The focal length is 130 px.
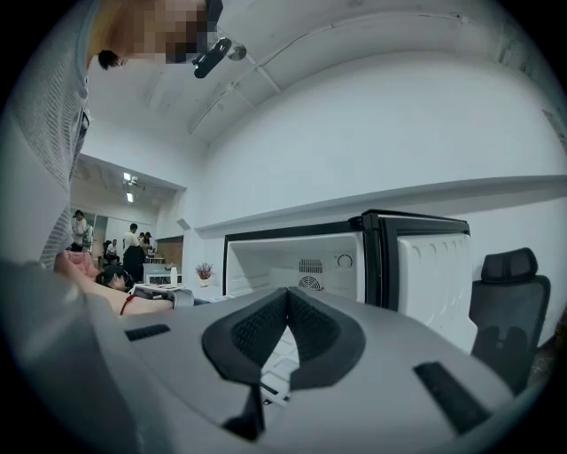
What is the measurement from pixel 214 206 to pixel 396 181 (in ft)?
5.912

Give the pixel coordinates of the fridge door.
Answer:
(435, 274)

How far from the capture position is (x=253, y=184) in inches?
47.67

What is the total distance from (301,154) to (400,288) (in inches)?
41.13

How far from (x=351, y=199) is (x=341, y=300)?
0.807 m

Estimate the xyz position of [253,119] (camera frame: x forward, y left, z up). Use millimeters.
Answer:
(1512, 436, 1416)

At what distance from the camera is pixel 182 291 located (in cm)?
17.1

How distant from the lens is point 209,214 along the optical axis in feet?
5.364

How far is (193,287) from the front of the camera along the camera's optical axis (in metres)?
1.613

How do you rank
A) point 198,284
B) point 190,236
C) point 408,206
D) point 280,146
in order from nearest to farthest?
point 408,206 < point 280,146 < point 198,284 < point 190,236

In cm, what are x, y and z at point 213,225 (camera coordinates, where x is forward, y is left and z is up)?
(158.2, 91.7, -1.7)

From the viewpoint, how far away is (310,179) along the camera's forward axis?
0.896 m

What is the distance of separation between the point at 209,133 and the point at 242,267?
2784 mm

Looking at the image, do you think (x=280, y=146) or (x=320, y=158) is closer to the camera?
(x=320, y=158)

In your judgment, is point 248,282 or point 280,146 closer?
point 248,282

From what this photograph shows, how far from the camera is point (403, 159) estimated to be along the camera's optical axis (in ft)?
1.929

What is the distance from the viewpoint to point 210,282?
145.6cm

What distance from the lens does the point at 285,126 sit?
113.8 centimetres
